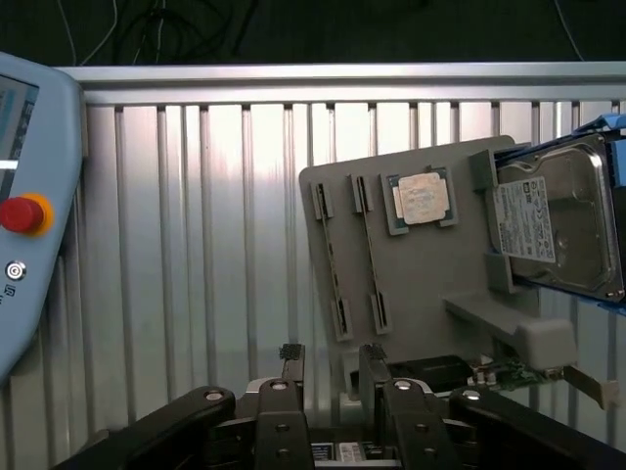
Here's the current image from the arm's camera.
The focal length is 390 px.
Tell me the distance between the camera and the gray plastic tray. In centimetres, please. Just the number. 36.3
